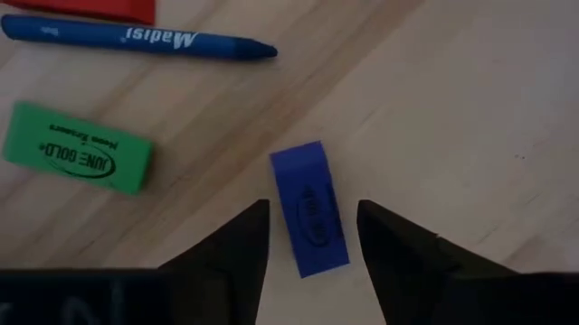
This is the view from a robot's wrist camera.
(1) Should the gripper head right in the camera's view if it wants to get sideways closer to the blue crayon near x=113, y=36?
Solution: no
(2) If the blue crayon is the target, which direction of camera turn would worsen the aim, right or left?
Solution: right
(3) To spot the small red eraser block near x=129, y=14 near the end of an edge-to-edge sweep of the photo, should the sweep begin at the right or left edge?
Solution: right
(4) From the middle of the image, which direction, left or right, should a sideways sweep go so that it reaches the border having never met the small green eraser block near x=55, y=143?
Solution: right
